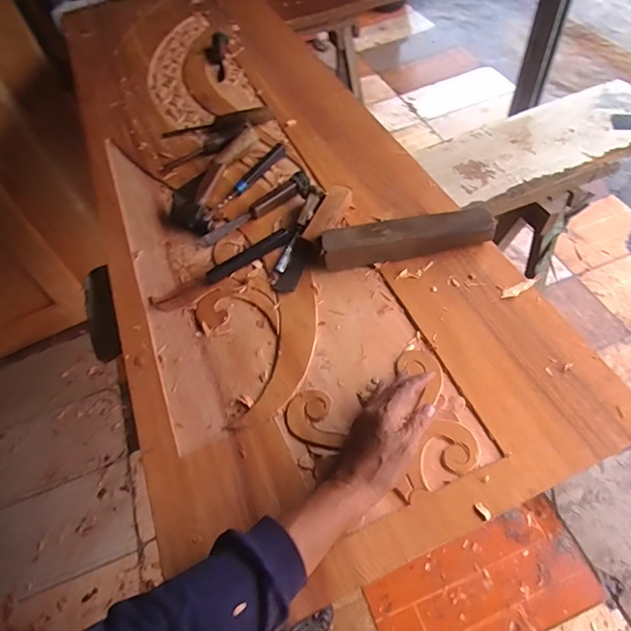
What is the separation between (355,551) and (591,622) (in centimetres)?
108.4

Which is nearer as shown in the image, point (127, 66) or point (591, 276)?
point (127, 66)

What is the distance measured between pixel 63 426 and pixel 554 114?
174.7 cm

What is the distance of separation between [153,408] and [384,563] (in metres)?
0.349

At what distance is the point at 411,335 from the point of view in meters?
0.611

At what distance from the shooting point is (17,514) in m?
1.400

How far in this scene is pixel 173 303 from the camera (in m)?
0.689

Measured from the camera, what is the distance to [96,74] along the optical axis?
112.5 centimetres

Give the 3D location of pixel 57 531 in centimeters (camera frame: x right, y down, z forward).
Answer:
(-81.1, 67.9, 136.4)

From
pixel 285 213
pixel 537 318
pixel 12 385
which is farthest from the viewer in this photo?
pixel 12 385

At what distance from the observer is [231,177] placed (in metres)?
0.825

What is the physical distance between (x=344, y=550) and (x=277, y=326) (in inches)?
12.22

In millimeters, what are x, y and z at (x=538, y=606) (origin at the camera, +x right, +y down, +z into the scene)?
(594, 775, 1139)

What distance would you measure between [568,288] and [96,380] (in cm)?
183.7

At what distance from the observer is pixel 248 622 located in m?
0.363

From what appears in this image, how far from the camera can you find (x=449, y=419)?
535 mm

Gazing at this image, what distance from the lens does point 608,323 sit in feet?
5.121

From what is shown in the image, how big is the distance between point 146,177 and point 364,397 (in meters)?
0.658

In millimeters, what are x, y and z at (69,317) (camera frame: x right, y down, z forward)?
(-1018, 10, 1803)

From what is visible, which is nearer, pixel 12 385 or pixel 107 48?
pixel 107 48

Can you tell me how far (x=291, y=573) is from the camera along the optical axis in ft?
1.309

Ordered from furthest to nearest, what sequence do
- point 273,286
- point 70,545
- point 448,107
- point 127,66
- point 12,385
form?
1. point 448,107
2. point 12,385
3. point 70,545
4. point 127,66
5. point 273,286

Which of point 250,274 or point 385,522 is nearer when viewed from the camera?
point 385,522
